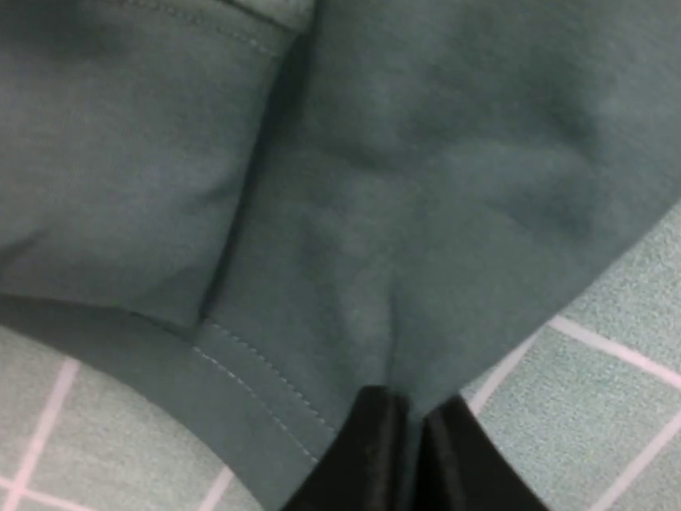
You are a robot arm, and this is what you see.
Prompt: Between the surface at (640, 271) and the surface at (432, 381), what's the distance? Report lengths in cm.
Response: About 5.1 cm, straight-line.

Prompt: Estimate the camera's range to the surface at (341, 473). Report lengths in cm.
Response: It's about 8.7 cm away.

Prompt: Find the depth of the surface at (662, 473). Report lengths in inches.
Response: I'd say 6.1 in.

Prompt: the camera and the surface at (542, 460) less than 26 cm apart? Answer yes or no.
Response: yes

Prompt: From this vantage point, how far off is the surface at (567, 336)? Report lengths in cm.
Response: I'd say 14.2 cm.

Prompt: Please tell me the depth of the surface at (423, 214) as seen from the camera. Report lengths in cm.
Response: 12.2 cm from the camera.

